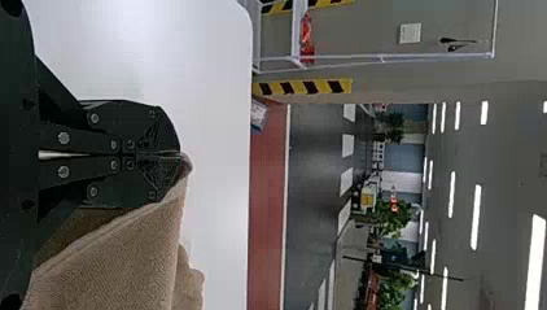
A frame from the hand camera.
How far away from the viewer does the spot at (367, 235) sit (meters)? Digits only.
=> 9.671
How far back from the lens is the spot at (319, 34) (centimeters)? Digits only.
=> 208.9
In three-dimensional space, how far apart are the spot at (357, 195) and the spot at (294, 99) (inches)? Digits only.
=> 274.0
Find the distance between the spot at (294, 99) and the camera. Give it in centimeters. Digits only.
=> 258.3
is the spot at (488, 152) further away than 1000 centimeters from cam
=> No.
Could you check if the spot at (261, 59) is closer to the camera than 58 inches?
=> No.
